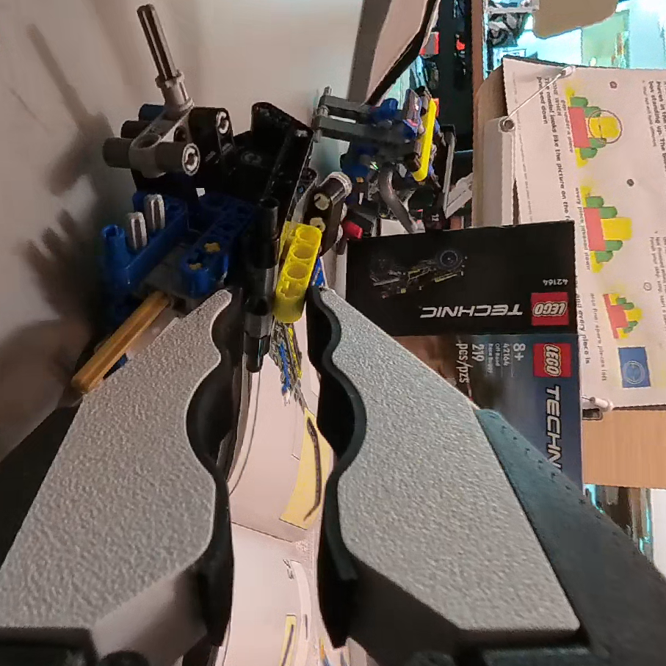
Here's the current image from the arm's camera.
In this image, the depth of pixel (x=186, y=362) is roughly 4.0 inches.
Measured from the camera, pixel (x=631, y=428) is 18.6 inches away.
When pixel (x=552, y=263) and pixel (x=471, y=184) are compared by camera distance, the farther is pixel (x=471, y=184).
